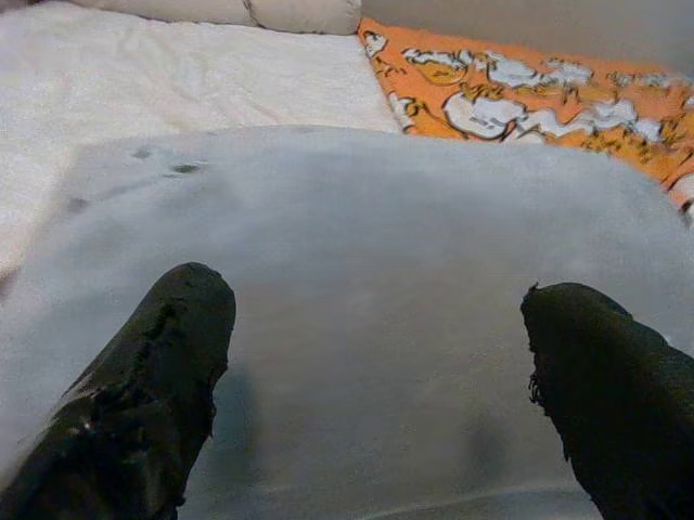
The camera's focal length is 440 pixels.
In the depth comparison of the spot at x=270, y=382 and the spot at x=451, y=80, the closer one is the spot at x=270, y=382.
From the viewpoint of this photo, the spot at x=66, y=366 is 13.4 centimetres away.
Comparing the spot at x=305, y=308 with the spot at x=305, y=25, the object at greater depth is the spot at x=305, y=25.
The real-world distance between the spot at x=305, y=25 and the spot at x=270, y=382 is approximately 102.9 centimetres.
The depth of the spot at x=31, y=310 is 15.0 centimetres.
The distance from the camera to the spot at x=547, y=228 is 19.0 centimetres.
The spot at x=451, y=80 lies at a distance from the spot at x=66, y=366 of about 82.1 centimetres.
